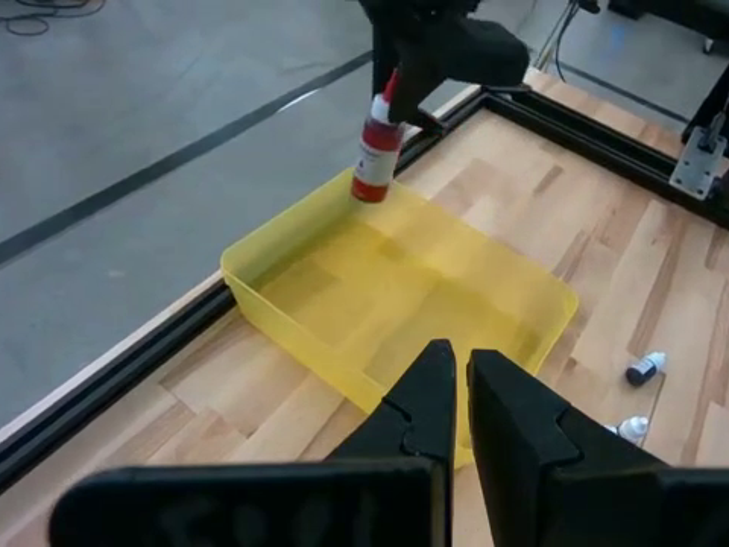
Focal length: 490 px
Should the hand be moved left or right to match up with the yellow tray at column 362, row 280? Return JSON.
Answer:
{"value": "left"}
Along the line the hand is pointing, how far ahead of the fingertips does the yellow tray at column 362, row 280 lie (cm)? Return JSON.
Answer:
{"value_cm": 35.7}
